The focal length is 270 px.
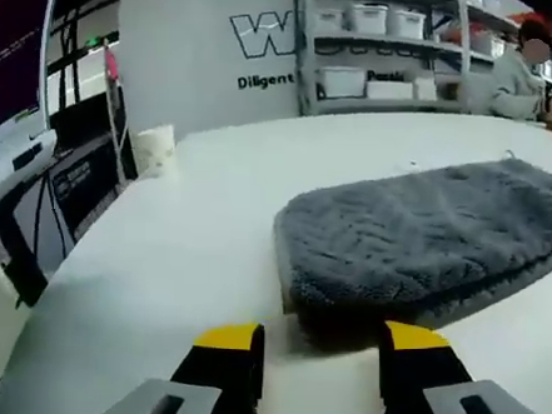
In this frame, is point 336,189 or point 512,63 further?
point 512,63

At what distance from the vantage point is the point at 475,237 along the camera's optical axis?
0.145 m

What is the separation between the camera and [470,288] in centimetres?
12.0

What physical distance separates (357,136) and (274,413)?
1.861 ft

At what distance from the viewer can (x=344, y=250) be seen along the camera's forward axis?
15.8cm

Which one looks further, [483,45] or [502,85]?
[483,45]

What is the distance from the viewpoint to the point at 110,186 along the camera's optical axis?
2058 millimetres

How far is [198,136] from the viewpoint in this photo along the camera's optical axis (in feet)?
2.641

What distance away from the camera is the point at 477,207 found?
180 millimetres

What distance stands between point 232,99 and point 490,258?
255.3 centimetres

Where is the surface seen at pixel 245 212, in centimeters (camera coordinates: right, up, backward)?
(-3.3, -0.5, -28.9)

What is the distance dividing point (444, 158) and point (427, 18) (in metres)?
2.968

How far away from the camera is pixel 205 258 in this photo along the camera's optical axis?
0.722 feet

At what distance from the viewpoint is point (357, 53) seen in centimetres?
226.7

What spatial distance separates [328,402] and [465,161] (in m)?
0.432

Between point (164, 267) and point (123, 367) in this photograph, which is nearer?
point (123, 367)

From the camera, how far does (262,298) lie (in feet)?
0.559

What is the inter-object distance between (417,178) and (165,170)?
0.412 meters

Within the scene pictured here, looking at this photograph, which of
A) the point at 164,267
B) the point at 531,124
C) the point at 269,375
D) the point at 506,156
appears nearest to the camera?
the point at 269,375

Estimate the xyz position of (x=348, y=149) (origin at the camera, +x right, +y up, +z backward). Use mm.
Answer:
(134, 109, -476)

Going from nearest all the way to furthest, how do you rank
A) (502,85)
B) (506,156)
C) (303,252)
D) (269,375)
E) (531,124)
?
1. (269,375)
2. (303,252)
3. (506,156)
4. (531,124)
5. (502,85)

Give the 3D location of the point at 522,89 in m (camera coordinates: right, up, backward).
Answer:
(1.329, 0.679, -0.876)

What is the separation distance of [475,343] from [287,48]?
104.00 inches
